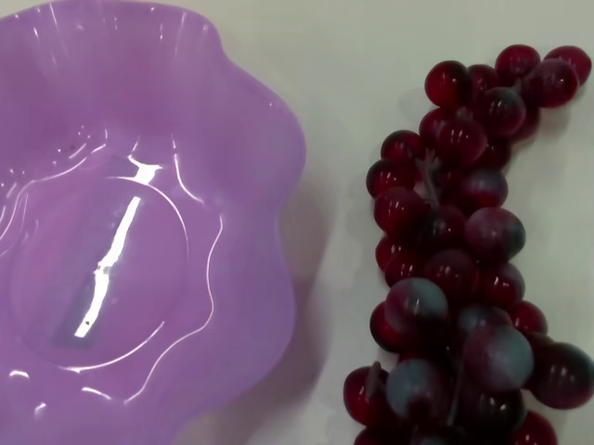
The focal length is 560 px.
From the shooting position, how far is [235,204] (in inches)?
9.55

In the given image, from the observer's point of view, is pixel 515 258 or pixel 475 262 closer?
pixel 475 262

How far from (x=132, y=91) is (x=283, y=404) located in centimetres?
15.3

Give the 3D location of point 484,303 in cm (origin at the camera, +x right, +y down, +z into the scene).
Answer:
(5.9, 2.6, 18.5)

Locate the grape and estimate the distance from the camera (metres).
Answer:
(464, 251), 0.190 metres

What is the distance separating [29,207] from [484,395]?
0.220 meters

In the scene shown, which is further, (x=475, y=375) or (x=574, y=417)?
(x=574, y=417)

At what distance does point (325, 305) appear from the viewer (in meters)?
0.228

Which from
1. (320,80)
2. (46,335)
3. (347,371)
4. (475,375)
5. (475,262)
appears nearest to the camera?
(475,375)

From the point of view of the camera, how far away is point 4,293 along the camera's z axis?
0.849 feet

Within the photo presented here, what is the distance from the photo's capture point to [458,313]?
0.600 feet

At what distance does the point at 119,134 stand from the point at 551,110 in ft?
0.641

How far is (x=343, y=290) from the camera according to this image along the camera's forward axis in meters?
0.228

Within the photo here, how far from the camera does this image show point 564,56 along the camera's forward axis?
224 millimetres

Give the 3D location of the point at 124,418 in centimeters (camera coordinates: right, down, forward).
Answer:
(-7.0, 7.6, 22.2)

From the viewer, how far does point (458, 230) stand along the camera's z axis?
0.635 ft

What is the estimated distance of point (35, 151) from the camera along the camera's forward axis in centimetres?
27.0

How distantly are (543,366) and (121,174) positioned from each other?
19.9cm
